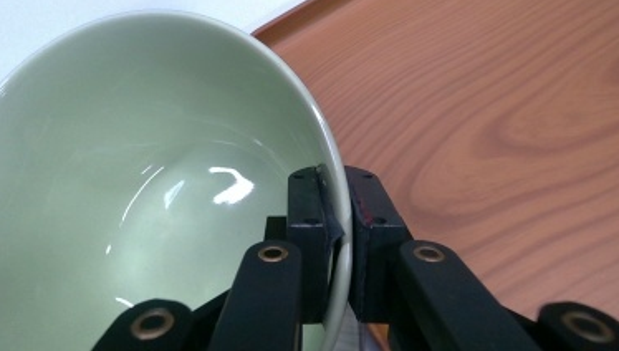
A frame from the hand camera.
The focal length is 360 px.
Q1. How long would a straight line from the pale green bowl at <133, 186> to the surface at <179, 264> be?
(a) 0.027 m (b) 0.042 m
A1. b

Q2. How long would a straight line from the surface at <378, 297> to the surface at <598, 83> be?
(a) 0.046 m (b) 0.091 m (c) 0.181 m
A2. c

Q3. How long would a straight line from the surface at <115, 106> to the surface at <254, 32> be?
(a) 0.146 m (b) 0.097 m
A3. b

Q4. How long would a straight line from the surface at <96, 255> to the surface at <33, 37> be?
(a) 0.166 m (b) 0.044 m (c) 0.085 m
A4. a

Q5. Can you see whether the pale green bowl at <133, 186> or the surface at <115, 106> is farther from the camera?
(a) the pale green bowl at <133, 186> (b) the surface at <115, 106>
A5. a

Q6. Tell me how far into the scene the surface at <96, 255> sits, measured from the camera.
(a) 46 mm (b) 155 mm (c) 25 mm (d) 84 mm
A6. b

